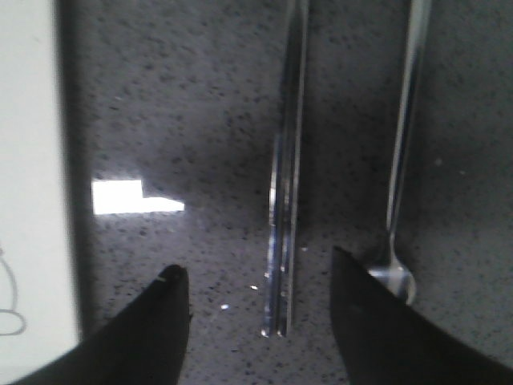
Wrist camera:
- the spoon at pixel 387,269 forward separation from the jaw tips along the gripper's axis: 66 millimetres
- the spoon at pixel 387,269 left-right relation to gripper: right
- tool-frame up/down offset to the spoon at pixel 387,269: 34 millimetres down
